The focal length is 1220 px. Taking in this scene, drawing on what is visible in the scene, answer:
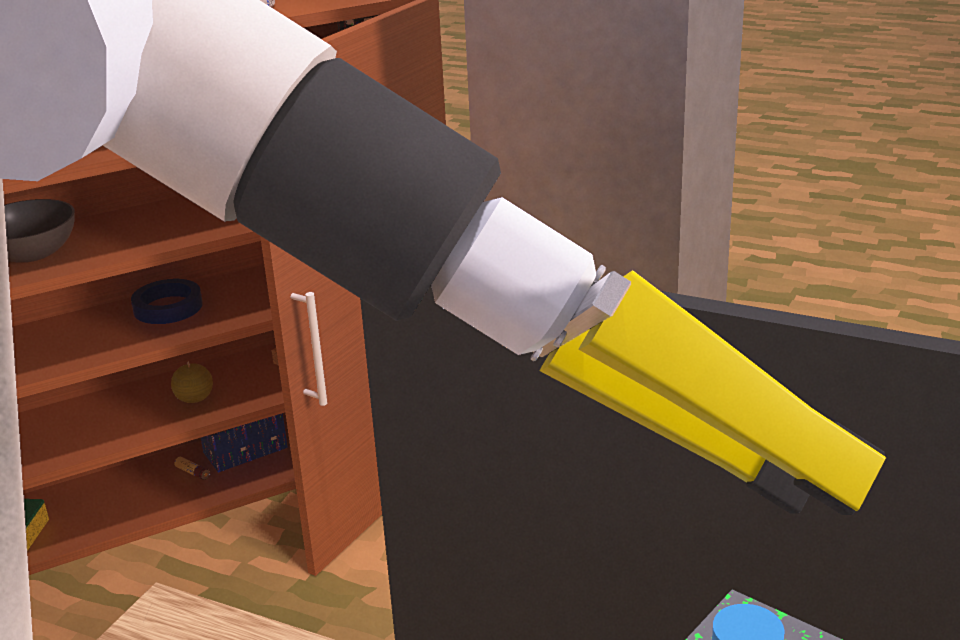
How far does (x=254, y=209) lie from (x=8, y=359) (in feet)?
0.541

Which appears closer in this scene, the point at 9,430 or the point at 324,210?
the point at 324,210

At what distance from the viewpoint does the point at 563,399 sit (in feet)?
3.366

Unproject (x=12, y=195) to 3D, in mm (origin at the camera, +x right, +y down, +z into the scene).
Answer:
(-677, -180, 1760)

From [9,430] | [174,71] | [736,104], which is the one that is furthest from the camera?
[736,104]

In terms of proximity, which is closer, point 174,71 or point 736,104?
point 174,71

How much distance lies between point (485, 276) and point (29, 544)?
66.83 inches

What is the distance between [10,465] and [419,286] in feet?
0.722

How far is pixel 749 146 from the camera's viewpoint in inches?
127.21

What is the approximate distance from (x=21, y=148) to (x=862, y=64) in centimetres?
381.1

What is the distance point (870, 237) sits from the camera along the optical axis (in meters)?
2.708

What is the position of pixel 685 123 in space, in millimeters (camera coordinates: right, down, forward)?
(243, -232, 1437)

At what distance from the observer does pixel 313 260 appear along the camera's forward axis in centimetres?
33.5

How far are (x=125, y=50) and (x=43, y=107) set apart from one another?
0.027 meters

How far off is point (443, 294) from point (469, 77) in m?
1.221

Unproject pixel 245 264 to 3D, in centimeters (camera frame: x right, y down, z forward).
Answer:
(-38.2, -9.0, 197.8)

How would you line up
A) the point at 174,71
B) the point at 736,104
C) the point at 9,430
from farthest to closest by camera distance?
the point at 736,104
the point at 9,430
the point at 174,71

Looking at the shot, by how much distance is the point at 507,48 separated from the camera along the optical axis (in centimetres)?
148.7

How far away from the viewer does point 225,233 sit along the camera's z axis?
174.7 centimetres

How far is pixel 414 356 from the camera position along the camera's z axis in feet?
3.530

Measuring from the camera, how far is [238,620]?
2.672ft

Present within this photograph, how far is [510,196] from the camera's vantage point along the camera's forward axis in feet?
5.191
